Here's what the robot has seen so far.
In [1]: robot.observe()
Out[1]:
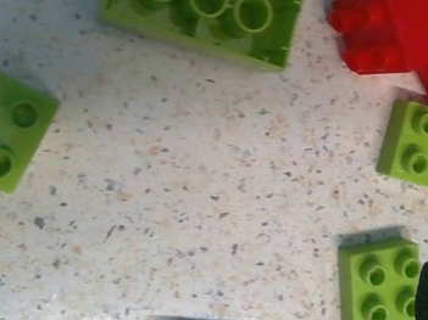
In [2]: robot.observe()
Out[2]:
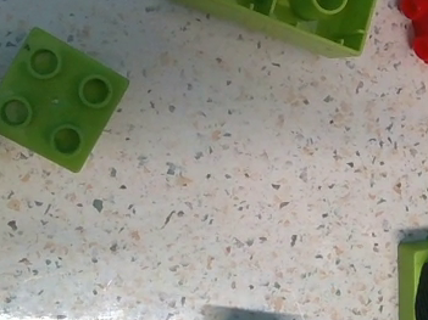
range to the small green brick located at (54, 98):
131 mm
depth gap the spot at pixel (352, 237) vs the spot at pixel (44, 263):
31 mm
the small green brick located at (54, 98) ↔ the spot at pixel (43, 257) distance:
56 mm
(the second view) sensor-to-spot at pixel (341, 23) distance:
157 mm
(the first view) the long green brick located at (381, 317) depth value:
198 mm
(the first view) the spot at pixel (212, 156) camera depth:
179 mm
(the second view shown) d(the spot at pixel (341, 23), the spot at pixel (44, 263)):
126 mm
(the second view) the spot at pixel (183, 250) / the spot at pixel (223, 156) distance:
36 mm
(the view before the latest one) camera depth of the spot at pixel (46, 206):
163 mm
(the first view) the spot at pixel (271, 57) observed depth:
163 mm
